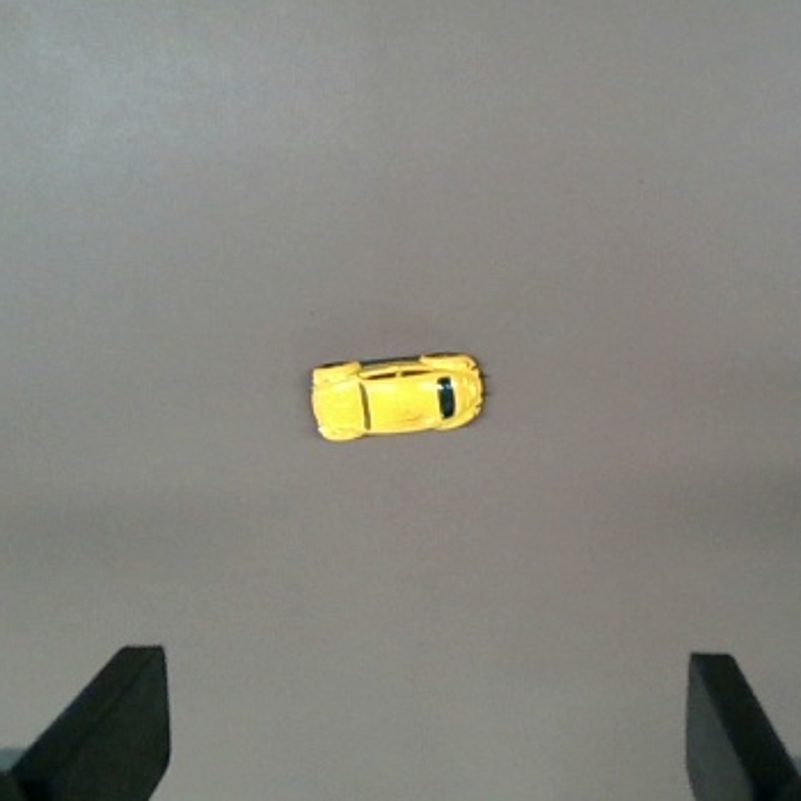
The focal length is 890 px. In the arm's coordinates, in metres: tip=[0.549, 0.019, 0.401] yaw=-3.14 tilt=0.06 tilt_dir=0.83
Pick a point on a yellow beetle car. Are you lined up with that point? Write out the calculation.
Yellow beetle car: pixel (399, 392)
Where the gripper would land: (496, 341)
Offset right in the picture ~ -0.057 m
Offset up in the picture ~ -0.026 m
Picture right, in the arm's axes = (cos(yaw), sin(yaw)) = (cos(-3.14), sin(-3.14)) = (-1.000, -0.002)
Picture up, in the arm's axes = (-sin(yaw), cos(yaw)) = (0.002, -1.000)
Move = offset right * picture right + offset up * picture up = -0.057 * (-1.000, -0.002) + (-0.026) * (0.002, -1.000) = (0.057, 0.026) m
Target = tip + move = (0.549, 0.019) + (0.057, 0.026) = (0.606, 0.045) m
Distance to move = sqrt(0.057**2 + 0.026**2) = 0.063 m
Lined up (within 0.02 m)? 0.063 >= 0.02, so no
